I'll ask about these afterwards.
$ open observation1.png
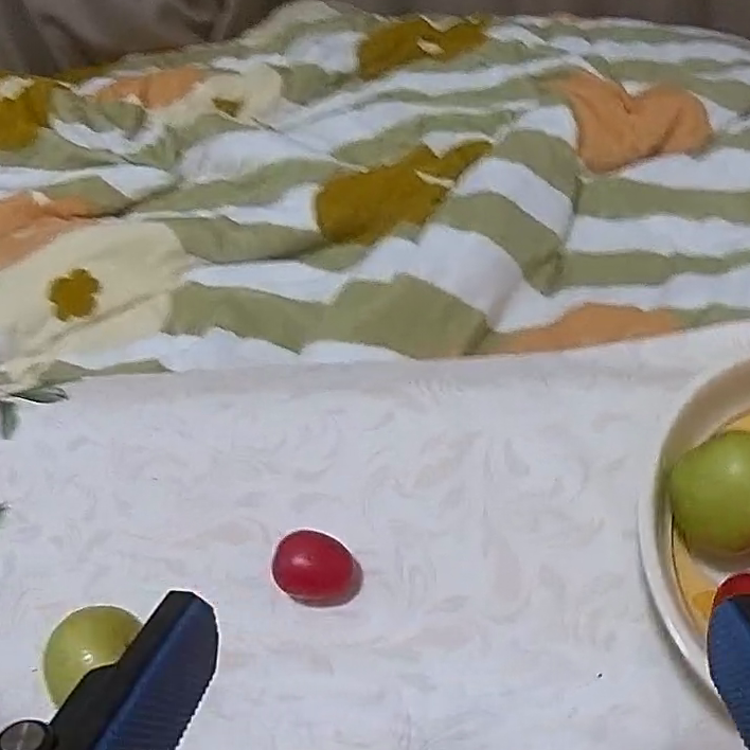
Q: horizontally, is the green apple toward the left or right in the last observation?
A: right
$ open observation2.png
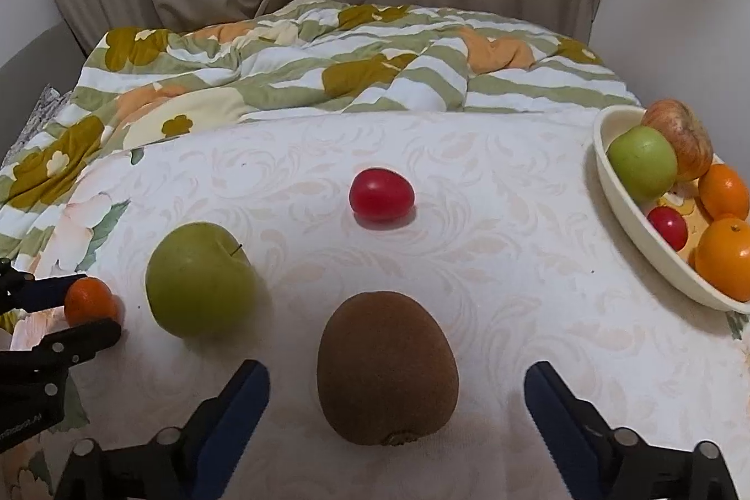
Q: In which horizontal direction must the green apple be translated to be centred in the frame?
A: right
